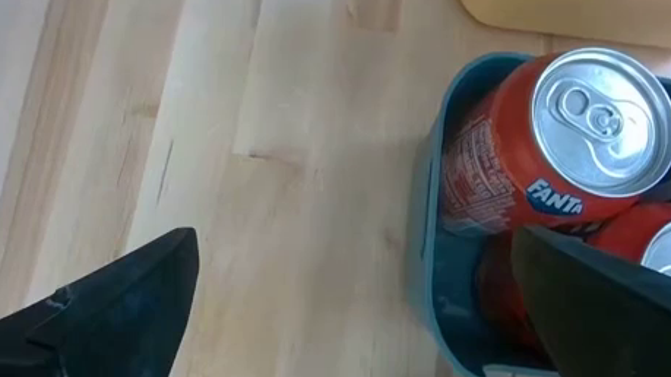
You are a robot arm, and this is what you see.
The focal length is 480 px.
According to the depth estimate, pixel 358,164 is 0.278m from the camera.
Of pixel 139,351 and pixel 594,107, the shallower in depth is pixel 139,351.
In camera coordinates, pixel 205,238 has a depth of 0.260m.
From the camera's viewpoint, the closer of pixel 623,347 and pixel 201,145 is pixel 623,347.
